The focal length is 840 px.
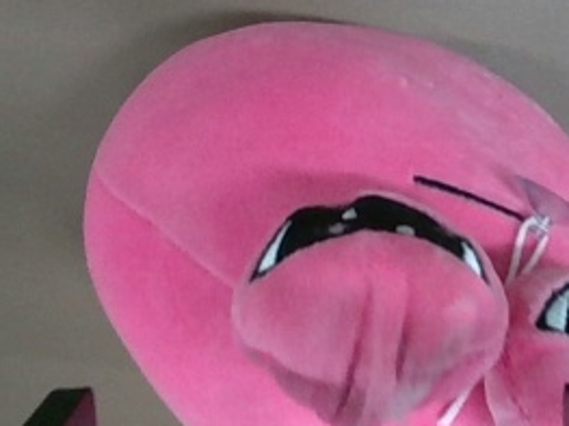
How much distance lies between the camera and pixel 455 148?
0.21 meters

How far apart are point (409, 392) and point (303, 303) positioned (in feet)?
0.09

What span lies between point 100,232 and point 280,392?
77 millimetres

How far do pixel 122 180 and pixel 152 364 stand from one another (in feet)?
0.17

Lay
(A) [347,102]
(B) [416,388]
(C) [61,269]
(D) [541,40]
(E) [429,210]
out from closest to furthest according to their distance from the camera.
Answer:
(B) [416,388] < (E) [429,210] < (A) [347,102] < (D) [541,40] < (C) [61,269]

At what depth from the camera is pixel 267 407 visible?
0.22 metres

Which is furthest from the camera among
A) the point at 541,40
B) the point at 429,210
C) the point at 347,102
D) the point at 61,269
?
the point at 61,269

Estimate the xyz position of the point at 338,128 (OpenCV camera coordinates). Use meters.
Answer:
(0.014, -0.022, 0.213)

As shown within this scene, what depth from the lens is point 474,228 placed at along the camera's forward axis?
7.93 inches

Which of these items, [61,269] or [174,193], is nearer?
[174,193]

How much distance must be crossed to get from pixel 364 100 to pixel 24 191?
0.612 feet

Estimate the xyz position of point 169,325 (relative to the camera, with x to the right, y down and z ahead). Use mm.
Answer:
(-30, 29, 235)

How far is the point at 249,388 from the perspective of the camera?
0.722 feet

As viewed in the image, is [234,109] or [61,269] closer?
[234,109]

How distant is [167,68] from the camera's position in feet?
0.87

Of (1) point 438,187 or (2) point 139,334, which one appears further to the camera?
(2) point 139,334

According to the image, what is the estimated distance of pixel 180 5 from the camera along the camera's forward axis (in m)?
0.32

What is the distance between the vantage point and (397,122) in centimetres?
21.4

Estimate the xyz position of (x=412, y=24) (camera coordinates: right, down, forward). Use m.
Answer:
(0.050, -0.073, 0.318)

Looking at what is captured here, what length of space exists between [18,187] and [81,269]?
42mm

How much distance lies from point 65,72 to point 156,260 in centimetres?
13.1

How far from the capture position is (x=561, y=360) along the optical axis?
0.584ft

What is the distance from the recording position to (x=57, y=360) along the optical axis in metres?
0.38
